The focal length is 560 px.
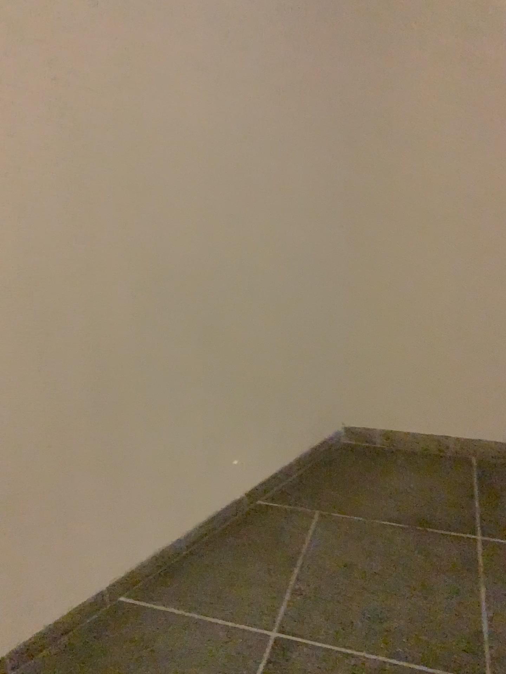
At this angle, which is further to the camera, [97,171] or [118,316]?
[118,316]

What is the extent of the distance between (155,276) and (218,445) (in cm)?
68

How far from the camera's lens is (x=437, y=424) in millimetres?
2453

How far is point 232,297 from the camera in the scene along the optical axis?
74.3 inches

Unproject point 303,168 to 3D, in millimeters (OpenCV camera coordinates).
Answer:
(190, -598, 2078)

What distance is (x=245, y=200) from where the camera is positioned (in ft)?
6.09

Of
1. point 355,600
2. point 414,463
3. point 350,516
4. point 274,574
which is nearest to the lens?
point 355,600

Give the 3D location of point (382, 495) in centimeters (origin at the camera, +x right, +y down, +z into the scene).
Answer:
(50, 63, 213)

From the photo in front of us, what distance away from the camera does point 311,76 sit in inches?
80.1

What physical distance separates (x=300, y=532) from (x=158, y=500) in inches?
20.4

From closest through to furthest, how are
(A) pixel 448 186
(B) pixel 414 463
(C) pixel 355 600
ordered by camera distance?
(C) pixel 355 600
(A) pixel 448 186
(B) pixel 414 463

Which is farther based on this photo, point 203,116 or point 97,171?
point 203,116

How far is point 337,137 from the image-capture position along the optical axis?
7.14ft

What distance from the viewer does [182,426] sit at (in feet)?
5.94

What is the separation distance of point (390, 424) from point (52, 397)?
1.58 metres

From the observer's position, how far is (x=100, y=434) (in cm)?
156

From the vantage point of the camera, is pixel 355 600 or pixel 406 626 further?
pixel 355 600

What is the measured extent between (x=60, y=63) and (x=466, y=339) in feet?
5.85

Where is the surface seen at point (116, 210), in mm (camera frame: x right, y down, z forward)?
(-358, -314, 1478)

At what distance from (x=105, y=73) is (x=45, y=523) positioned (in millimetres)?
1161

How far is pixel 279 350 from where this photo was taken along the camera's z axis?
84.4 inches

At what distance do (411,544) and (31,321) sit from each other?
1.38 meters

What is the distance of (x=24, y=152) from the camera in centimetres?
127
